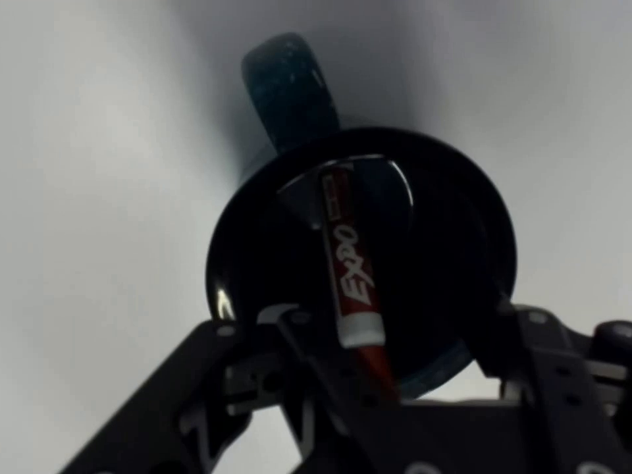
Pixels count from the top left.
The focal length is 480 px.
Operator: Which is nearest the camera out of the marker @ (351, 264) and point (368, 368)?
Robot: point (368, 368)
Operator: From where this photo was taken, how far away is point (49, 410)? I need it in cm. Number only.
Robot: 26.9
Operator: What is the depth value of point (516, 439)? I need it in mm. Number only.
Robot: 88
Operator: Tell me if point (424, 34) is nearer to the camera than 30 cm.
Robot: Yes.
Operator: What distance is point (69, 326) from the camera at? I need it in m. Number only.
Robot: 0.252
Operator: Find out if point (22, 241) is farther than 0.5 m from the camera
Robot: No.
